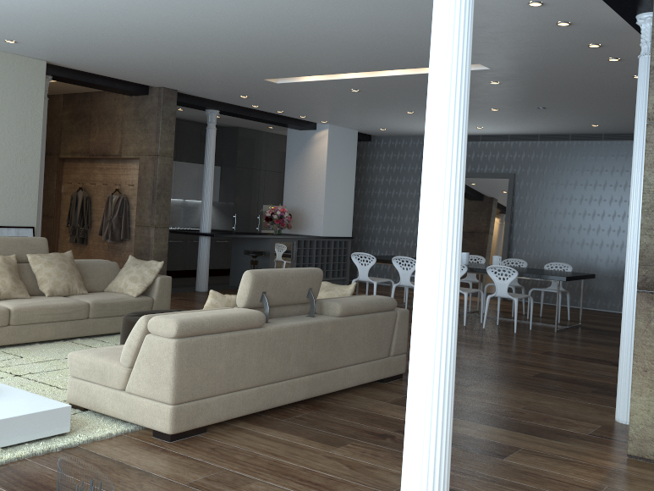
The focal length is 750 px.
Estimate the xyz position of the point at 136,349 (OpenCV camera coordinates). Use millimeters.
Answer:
(-1117, 608, 4515)

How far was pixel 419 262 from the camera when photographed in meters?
2.86

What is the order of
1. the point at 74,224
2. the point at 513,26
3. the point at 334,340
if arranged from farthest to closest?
the point at 74,224, the point at 513,26, the point at 334,340

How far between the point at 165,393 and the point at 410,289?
10.3 m

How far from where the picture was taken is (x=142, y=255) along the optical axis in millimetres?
10830

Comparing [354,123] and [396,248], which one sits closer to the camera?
[354,123]

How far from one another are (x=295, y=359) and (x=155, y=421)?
1107 mm

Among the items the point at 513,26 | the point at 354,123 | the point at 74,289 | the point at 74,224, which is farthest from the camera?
the point at 354,123

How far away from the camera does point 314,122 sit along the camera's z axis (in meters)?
13.8

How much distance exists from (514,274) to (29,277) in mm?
5568

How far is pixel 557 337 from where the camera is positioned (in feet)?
30.1

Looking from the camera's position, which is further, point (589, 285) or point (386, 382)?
point (589, 285)

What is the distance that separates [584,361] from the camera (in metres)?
7.57

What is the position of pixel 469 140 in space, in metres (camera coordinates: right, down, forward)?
(2.70, -1.97, 13.96)

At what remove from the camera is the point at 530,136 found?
13.2 meters

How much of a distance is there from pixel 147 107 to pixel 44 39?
114 inches

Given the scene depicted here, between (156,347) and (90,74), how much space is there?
6636 millimetres

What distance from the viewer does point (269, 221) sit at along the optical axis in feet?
43.7

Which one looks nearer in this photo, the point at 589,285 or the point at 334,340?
the point at 334,340

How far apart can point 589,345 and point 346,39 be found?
4.54 metres

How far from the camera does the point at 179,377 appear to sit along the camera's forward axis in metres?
4.35

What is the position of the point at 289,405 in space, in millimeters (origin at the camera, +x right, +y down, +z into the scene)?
(-256, 1113, 5292)

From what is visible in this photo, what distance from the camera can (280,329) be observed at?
5.02m
